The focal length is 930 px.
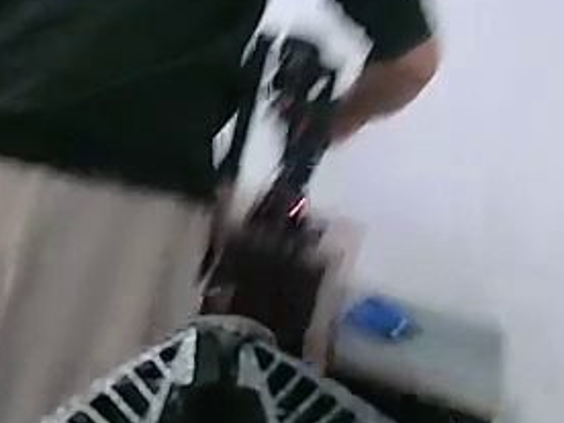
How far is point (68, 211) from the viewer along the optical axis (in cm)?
82.0

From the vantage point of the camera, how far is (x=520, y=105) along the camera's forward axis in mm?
1790

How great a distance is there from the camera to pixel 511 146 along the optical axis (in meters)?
1.801

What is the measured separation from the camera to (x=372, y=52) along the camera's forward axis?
3.157 feet

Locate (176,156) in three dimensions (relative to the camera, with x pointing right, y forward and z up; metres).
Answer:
(-0.096, 0.844, 0.050)

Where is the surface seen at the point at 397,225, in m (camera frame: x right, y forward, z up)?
(0.232, 1.865, -0.029)

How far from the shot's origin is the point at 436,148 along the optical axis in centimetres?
183.2

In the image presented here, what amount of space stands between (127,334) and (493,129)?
3.706 feet

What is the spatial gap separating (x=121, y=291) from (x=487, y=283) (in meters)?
1.131

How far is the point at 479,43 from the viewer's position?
1795 mm

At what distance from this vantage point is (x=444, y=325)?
5.763 feet

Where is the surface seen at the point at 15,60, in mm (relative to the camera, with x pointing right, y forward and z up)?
(-231, 800, 131)

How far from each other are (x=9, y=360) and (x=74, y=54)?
28.3 centimetres

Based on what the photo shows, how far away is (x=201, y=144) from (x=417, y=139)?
1.044 metres

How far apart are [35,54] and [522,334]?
50.63 inches

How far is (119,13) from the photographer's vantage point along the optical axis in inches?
31.06

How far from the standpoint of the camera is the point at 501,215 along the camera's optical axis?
1817 millimetres
